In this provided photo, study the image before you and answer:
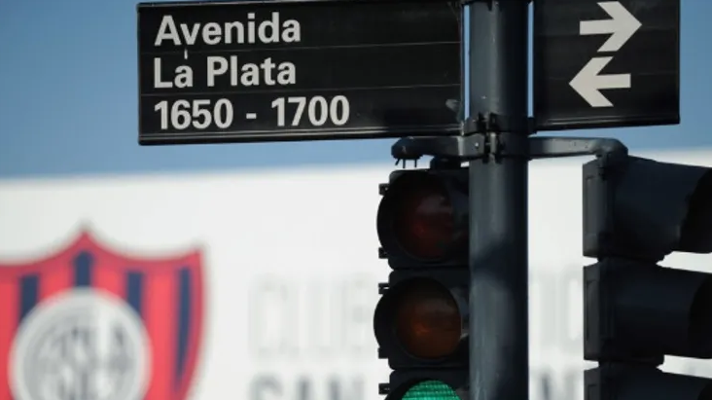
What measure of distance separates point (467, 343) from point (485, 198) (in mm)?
420

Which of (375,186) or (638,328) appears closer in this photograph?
(638,328)

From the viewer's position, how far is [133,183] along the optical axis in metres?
33.3

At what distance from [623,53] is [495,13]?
426 millimetres

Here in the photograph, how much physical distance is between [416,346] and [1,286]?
2373cm

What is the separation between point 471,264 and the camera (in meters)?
11.0

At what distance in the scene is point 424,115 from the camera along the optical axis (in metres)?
11.8

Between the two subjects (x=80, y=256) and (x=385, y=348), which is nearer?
(x=385, y=348)

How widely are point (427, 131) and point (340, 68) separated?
0.44 meters

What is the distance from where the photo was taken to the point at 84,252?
34.1 meters

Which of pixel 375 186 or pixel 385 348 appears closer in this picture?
pixel 385 348

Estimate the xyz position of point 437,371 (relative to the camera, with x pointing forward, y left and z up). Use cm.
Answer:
(1096, -23, -49)

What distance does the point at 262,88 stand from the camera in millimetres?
12211

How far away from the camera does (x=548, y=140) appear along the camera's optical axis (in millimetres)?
11172

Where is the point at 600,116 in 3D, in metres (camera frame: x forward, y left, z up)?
(11.41, -0.72, 0.25)

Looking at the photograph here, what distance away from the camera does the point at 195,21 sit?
12.3 m

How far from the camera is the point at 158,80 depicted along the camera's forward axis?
1224 cm

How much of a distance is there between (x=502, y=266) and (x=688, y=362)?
18.9 metres

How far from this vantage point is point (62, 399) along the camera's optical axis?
33250 mm

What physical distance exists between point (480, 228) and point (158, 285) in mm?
22981

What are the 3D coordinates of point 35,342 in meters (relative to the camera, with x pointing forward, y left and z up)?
(33.94, 2.82, -1.25)
